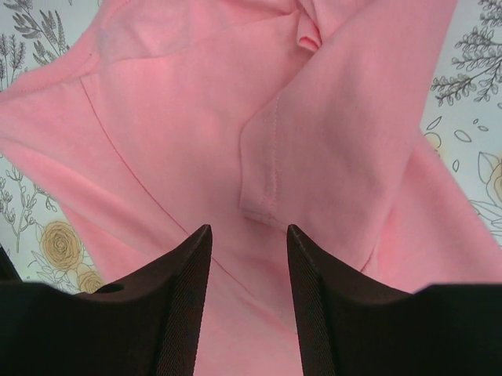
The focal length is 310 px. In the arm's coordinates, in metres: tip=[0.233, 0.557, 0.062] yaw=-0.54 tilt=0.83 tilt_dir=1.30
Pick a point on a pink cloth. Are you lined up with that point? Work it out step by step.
Pink cloth: pixel (248, 117)
Going straight down, the gripper lands at: (264, 220)
Gap right in the image ≈ -0.009 m
Gap up in the image ≈ 0.058 m
Image right, in the arm's axes = (cos(yaw), sin(yaw)) = (cos(-0.54), sin(-0.54)) = (0.858, -0.514)
Image up, in the arm's axes = (-sin(yaw), cos(yaw)) = (0.514, 0.858)
Move = gap right · image right + gap up · image up = -0.009 · (0.858, -0.514) + 0.058 · (0.514, 0.858) = (0.022, 0.054) m
New position = tip + move = (0.233, 0.557) + (0.022, 0.054) = (0.255, 0.611) m
Distance to move = √(0.022² + 0.054²) = 0.058 m
Lined up (within 0.02 m)? 0.058 ≥ 0.02, so no
